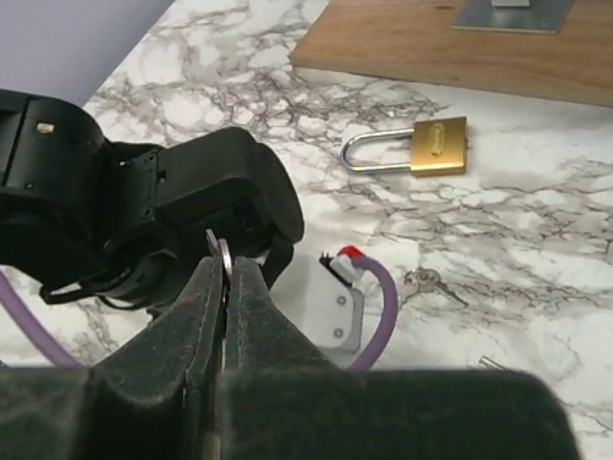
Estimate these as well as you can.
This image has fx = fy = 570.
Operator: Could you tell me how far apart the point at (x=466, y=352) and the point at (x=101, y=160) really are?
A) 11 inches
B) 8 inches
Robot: A
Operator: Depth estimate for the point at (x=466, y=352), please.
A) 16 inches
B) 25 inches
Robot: A
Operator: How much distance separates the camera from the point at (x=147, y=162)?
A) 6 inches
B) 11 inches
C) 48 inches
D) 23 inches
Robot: B
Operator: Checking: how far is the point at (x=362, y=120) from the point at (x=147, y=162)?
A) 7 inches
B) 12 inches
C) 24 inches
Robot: B
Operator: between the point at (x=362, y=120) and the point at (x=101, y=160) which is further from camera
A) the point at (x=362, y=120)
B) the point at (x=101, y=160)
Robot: A
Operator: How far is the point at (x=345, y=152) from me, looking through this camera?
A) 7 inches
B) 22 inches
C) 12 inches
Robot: B
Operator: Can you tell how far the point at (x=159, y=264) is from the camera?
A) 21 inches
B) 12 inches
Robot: B
